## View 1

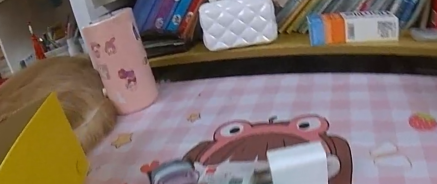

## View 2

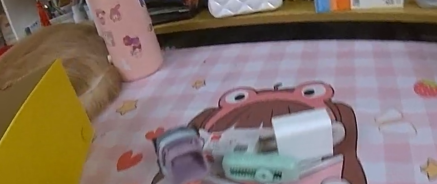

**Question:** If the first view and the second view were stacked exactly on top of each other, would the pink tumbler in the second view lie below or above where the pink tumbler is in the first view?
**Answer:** above

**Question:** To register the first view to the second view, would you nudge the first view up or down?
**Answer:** up

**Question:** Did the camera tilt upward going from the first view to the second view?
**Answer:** no

